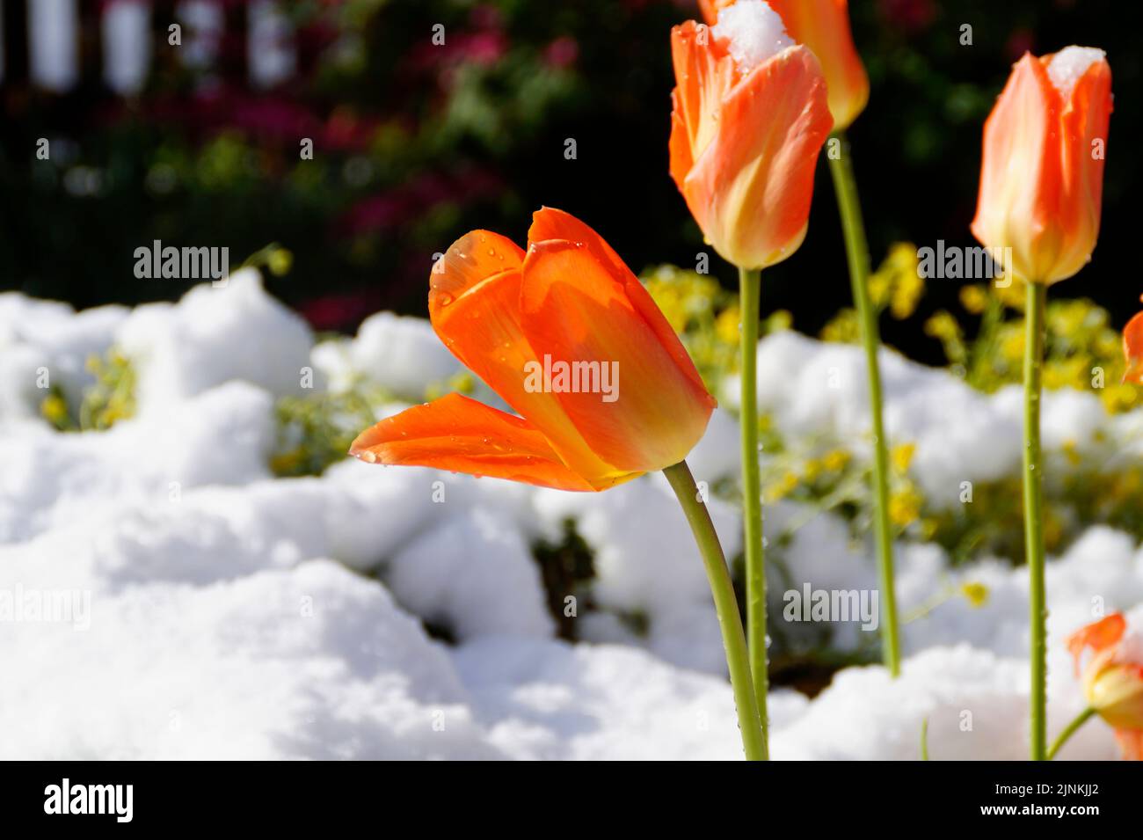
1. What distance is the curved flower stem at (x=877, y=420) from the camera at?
It's 61.3 cm away.
